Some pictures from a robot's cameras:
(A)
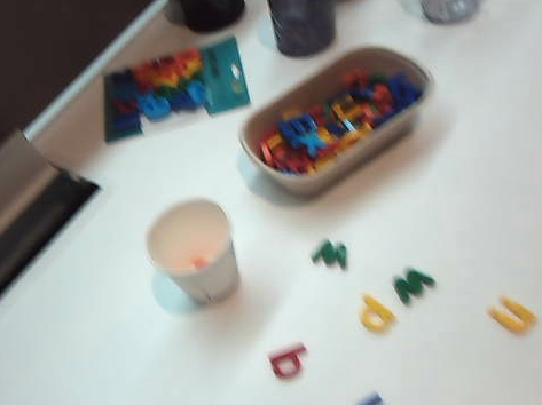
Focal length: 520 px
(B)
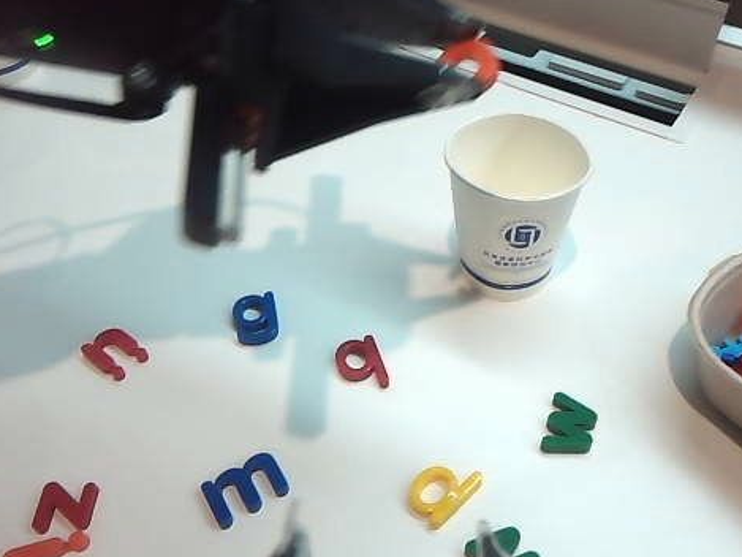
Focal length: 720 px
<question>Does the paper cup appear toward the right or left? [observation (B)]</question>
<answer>Right.</answer>
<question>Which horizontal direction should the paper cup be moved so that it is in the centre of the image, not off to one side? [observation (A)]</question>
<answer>Right.</answer>
